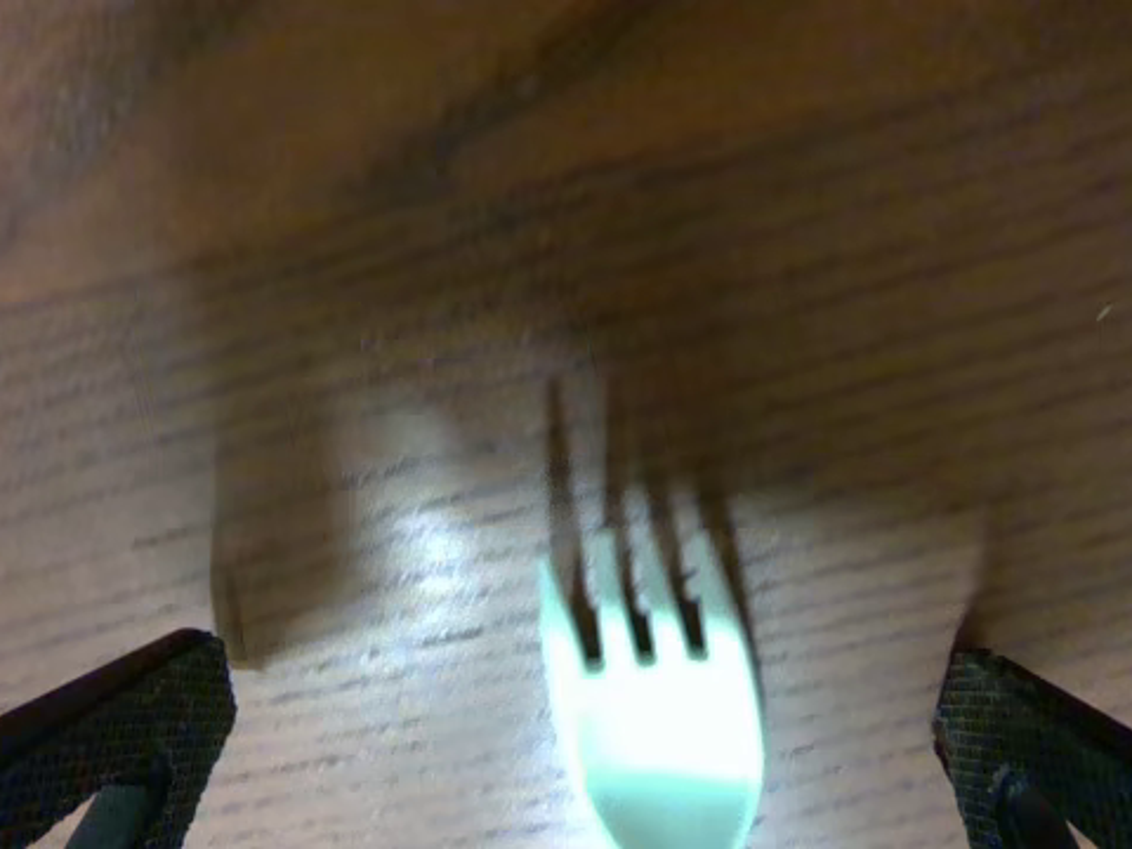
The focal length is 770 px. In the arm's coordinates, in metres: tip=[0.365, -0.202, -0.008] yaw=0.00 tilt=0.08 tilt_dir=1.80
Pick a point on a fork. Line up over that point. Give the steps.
Fork: at (659, 711)
Spot straight below the gripper: (579, 677)
Offset right in the image ≈ 0.011 m
Offset up in the image ≈ -0.005 m
Image right, in the arm's axes = (cos(yaw), sin(yaw)) = (cos(0.00), sin(0.00)) = (1.000, 0.000)
Image up, in the arm's axes = (-sin(yaw), cos(yaw)) = (0.000, 1.000)
Move = offset right × image right + offset up × image up = 0.011 × (1.000, 0.000) + (-0.005) × (0.000, 1.000) = (0.011, -0.005) m
Target = tip + move = (0.365, -0.202) + (0.011, -0.005) = (0.376, -0.207) m
Distance to move = √(0.011² + (-0.005)²) = 0.012 m
Already lined up (within 0.02 m)? 0.012 < 0.02, so yes
